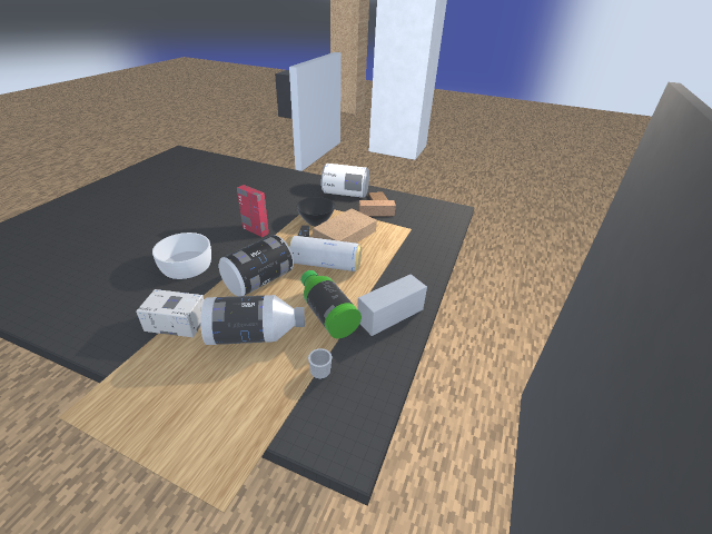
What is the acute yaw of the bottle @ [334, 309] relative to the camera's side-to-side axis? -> approx. 59°
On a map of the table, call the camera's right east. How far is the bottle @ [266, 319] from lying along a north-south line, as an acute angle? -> approx. 83°
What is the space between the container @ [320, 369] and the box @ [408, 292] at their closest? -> approx. 8.7 centimeters
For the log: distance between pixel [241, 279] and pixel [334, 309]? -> approx. 16.7 centimeters
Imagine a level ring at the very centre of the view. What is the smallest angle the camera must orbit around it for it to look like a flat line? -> approx. 37°
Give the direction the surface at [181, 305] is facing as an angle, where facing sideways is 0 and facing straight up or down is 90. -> approx. 90°
